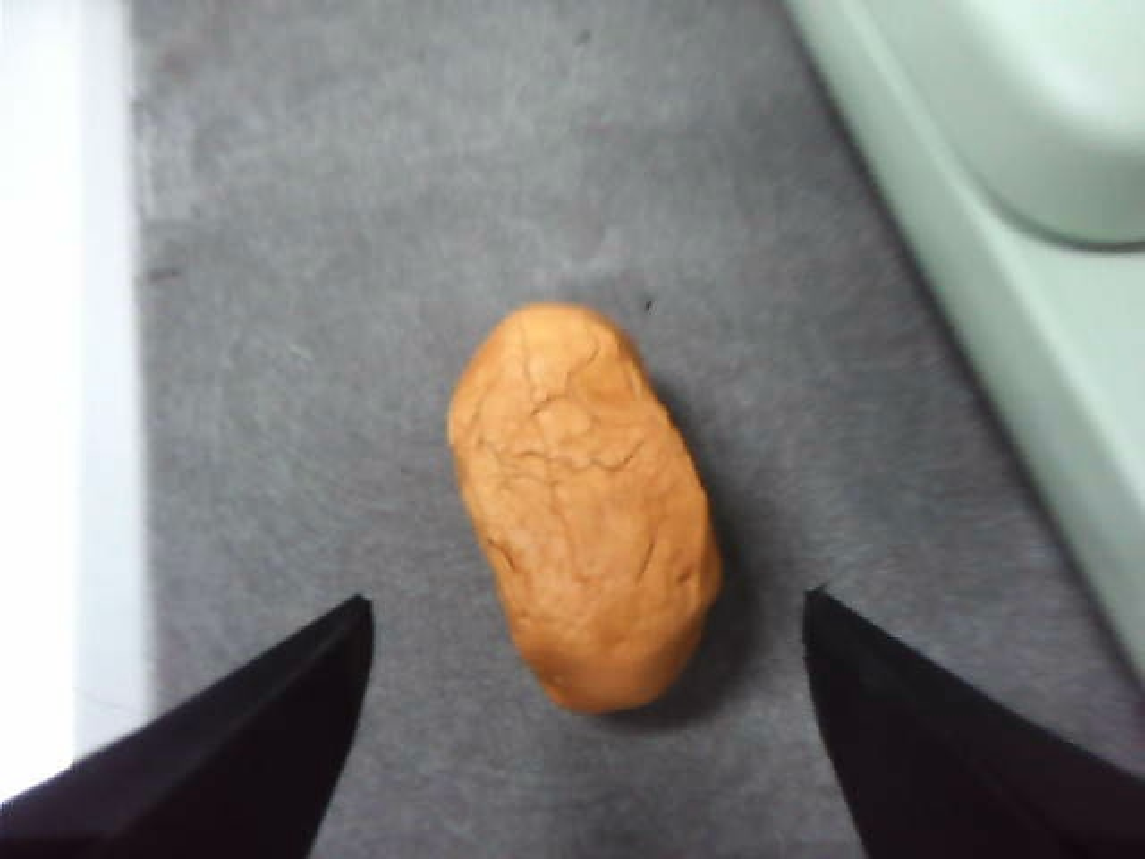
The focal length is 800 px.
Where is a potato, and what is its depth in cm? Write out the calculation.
Pixel: (585, 501)
Opposite edges: (518, 309), (654, 696)
Span in the image = sqrt((654 - 518)^2 + (696 - 309)^2) = 410 px
Real span: about 8.6 cm
Distance = focal length * real span / span in the image = 800 * 8.6 / 410 = 16.8 cm
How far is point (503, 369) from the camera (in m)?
0.170
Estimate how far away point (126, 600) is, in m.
0.202
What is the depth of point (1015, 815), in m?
0.071
